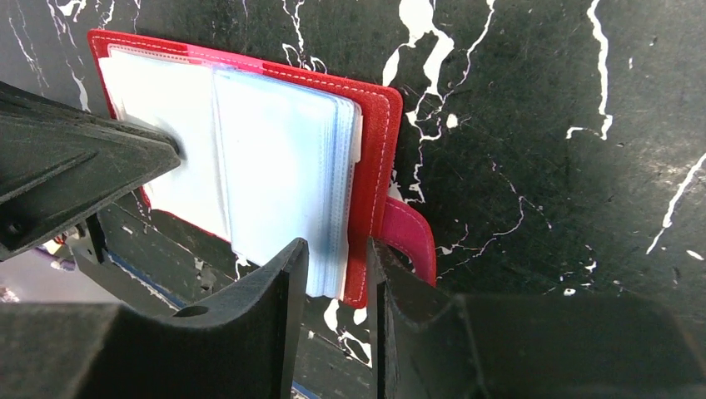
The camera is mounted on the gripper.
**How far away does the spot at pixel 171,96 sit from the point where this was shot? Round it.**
That's 17 centimetres.

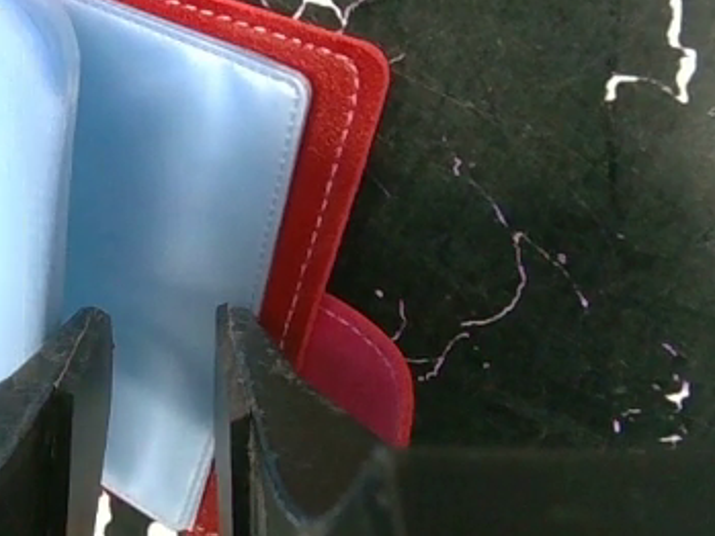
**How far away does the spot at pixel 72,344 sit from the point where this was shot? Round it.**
That's 12 centimetres.

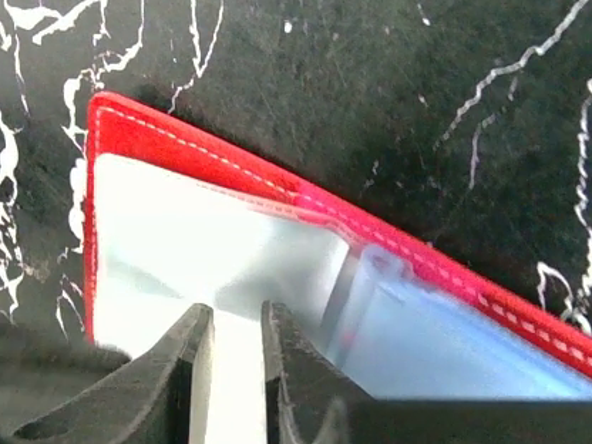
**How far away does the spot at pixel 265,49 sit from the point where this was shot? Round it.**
That's 13 centimetres.

